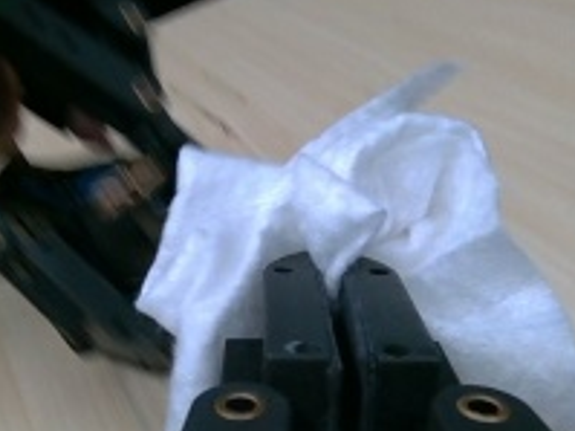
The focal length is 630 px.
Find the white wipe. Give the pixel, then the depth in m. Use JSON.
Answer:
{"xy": [374, 206], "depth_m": 0.106}

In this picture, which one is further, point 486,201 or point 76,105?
point 76,105

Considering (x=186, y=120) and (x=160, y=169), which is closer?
(x=160, y=169)

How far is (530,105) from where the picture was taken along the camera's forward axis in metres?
0.337

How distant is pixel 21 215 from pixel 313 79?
0.279m

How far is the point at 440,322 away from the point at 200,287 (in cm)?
4.2

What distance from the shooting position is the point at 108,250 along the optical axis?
0.529 ft

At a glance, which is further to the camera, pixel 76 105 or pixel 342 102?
pixel 342 102

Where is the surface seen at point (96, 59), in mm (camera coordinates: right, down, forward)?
(-49, -40, 161)

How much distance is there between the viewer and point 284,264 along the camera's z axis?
105 mm

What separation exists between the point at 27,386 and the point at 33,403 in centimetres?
1.0

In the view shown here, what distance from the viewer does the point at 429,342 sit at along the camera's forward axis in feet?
0.249

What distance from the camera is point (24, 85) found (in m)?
0.189

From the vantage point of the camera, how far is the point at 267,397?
68 mm

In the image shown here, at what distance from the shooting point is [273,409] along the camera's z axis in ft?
0.217

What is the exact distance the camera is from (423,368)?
2.83 inches

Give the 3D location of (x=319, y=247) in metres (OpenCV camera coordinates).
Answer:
(0.005, 0.006, 0.110)

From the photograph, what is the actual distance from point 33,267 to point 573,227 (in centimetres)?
21.5
